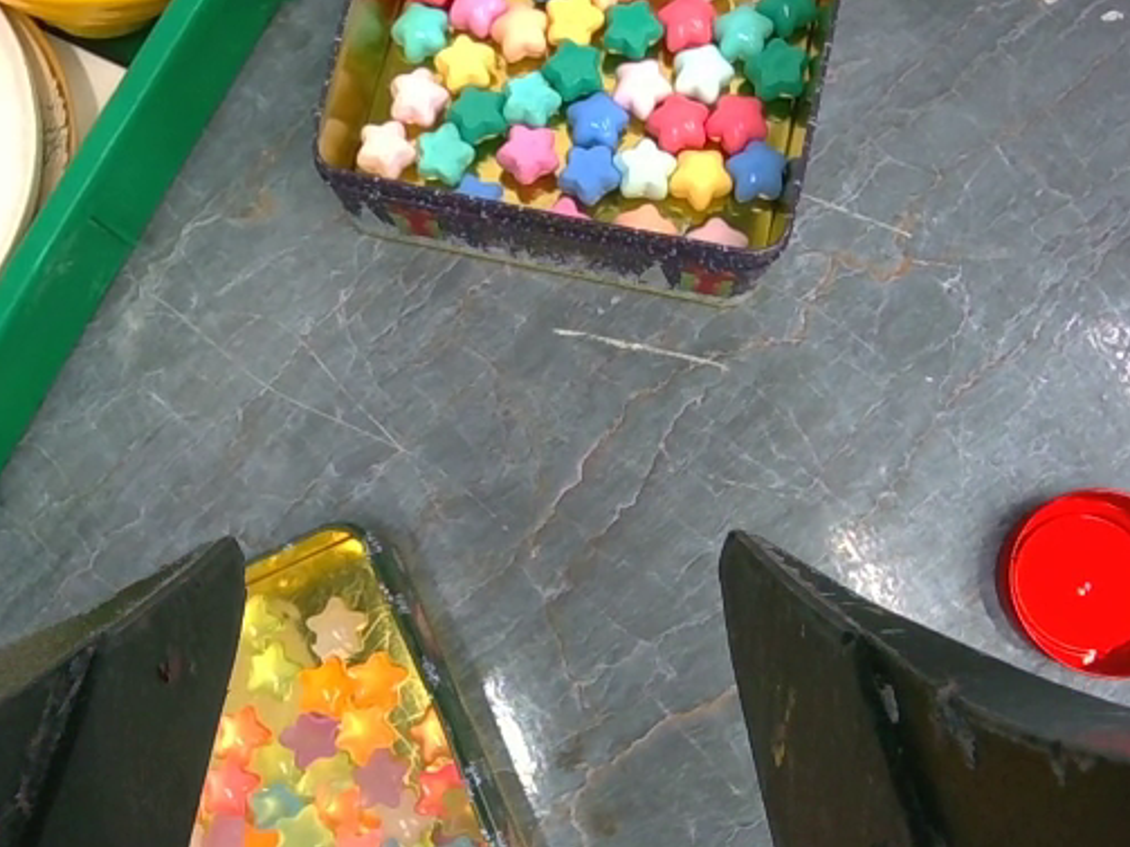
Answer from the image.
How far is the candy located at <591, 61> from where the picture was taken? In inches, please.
13.5in

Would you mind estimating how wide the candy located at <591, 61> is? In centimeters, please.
2.3cm

